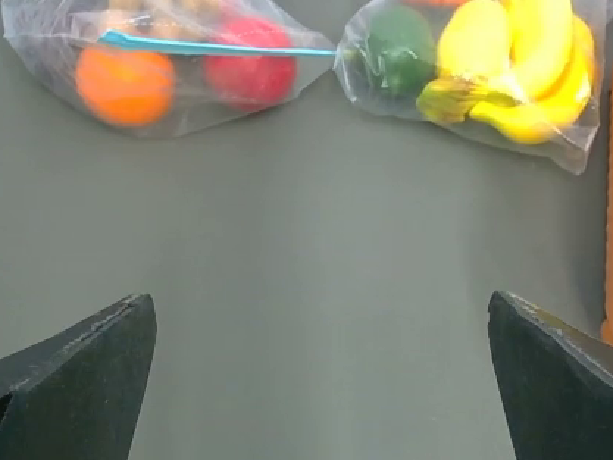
Measured from the camera, the spot at (582, 304) is 43 cm away.
The spot at (343, 456) and the red apple at (250, 63) are 29 cm apart.
From the lens, the spot at (212, 391) is about 39 cm away.
The distance from the spot at (582, 304) to the spot at (77, 300) is 37 cm.
